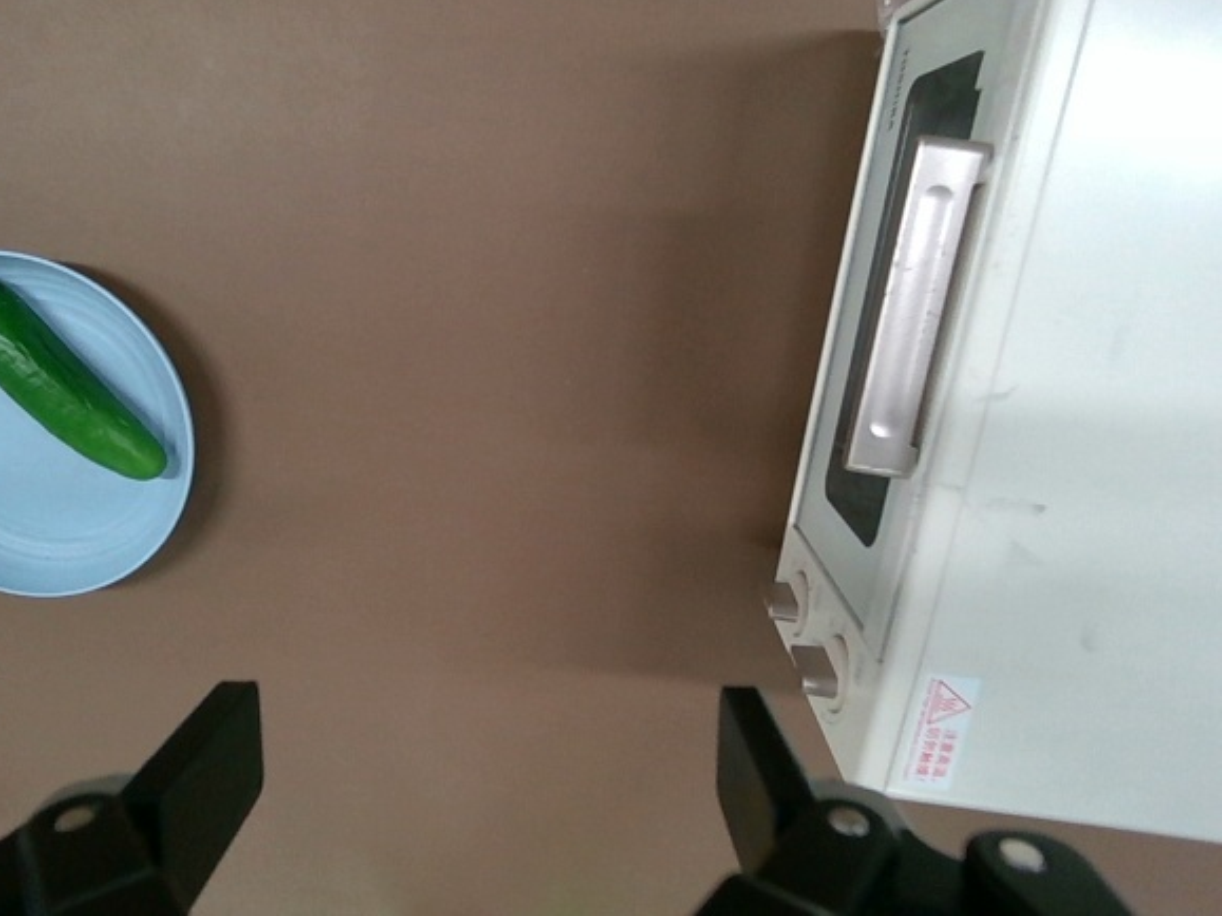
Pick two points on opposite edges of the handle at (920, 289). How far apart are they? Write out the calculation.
True size ≈ 13.2 cm
Edge pixels: (877, 474), (956, 139)
Size in the image = √((956 - 877)² + (474 - 139)²) = 344 px
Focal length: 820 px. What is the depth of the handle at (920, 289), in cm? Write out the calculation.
Depth = focal length × true size / size in the image = 820 × 13.2 / 344 = 31.5 cm
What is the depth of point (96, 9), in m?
0.47
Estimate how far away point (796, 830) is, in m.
0.10
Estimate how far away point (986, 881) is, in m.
0.09
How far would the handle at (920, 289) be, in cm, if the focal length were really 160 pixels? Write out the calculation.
Depth = focal length × true size / size in the image = 160 × 13.2 / 344 = 6.1 cm
